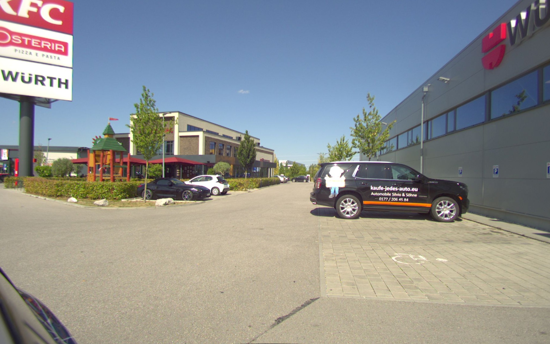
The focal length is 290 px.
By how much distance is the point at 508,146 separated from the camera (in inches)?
364

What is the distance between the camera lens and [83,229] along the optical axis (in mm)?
7878

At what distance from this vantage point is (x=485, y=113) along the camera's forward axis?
10502 mm

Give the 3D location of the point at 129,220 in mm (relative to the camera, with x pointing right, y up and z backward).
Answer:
(-4622, -1583, -9340)

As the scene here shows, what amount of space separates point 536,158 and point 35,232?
545 inches

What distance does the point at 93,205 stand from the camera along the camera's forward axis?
13807 mm

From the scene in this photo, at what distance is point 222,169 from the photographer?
88.2 feet

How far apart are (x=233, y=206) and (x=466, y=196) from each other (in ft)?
30.9

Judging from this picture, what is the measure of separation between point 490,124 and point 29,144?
38847 mm

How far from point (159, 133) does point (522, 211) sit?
15402 millimetres

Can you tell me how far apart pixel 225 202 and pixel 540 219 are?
12944 mm

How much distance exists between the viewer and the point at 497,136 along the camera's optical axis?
9.80 metres

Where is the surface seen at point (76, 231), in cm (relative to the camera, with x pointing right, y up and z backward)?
(-526, -158, -774)

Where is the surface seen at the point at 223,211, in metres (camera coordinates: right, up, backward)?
(-1.97, -1.64, -11.80)

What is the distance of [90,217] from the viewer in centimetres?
1011

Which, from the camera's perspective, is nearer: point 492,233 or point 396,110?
point 492,233

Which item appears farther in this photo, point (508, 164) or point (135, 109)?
point (135, 109)

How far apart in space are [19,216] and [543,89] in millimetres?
17375

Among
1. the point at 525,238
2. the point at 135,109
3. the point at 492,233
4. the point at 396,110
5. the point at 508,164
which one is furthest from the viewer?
the point at 396,110

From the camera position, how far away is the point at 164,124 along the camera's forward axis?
15108 millimetres

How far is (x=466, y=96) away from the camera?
38.9 ft

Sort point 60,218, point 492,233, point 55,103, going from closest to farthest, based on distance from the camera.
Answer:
point 492,233
point 60,218
point 55,103

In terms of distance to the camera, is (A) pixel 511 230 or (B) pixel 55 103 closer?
(A) pixel 511 230
